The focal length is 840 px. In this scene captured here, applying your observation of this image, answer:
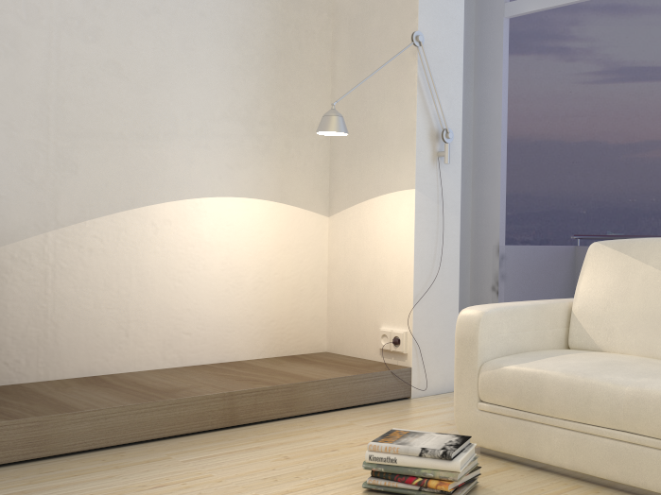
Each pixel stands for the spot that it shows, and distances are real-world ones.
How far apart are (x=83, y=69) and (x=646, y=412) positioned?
2852mm

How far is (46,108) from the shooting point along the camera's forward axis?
3844 millimetres

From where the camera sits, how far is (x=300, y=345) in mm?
4758

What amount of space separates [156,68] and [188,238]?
0.85 metres

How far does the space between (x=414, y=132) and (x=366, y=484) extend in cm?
209

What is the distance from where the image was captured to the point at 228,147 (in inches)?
175

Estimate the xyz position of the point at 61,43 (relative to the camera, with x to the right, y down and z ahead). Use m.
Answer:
(-1.21, -0.92, 3.88)

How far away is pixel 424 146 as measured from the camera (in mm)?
4343

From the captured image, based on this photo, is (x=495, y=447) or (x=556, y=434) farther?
(x=495, y=447)

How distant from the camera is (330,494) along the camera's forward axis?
2740 mm

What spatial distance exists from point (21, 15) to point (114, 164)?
762 mm

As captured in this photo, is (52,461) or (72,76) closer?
(52,461)

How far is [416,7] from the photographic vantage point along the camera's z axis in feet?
14.1

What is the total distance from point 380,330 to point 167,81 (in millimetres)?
1676

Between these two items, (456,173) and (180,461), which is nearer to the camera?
(180,461)

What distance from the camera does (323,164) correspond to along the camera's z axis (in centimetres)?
483

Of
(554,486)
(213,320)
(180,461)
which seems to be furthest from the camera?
(213,320)

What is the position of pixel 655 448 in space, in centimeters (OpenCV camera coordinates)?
(105, 65, 265)

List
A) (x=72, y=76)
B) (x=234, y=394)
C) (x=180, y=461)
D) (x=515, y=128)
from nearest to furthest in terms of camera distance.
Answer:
(x=180, y=461) < (x=234, y=394) < (x=72, y=76) < (x=515, y=128)

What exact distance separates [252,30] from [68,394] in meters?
2.11

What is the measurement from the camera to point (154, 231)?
419cm

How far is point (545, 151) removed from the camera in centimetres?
1035

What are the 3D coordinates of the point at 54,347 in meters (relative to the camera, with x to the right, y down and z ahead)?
(-1.24, 0.45, 3.90)
